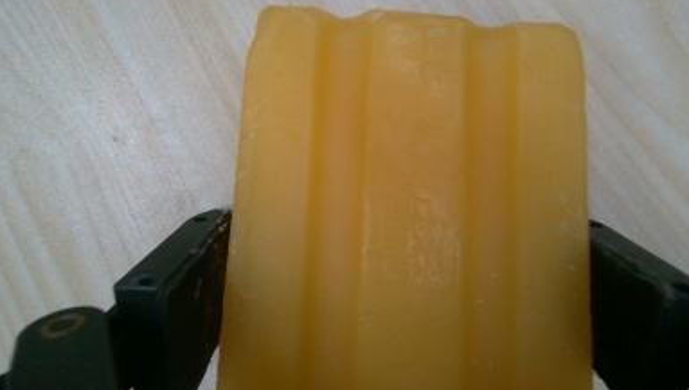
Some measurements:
Find the real distance, not the image one, between pixel [31, 81] and pixel [538, 241]. Report lengths in cm. No need to be exact.
14 cm

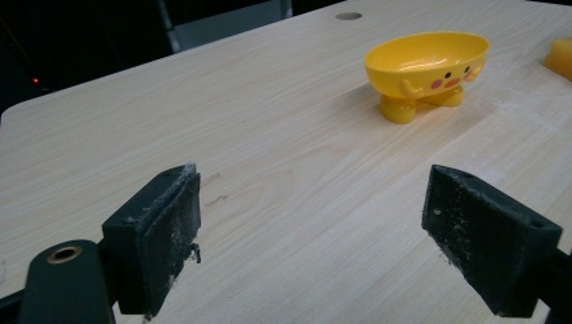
Find the real distance, not the image one, between pixel [80, 236] and pixel [231, 118]. Report lengths in cm. No need to be exact.
18 cm

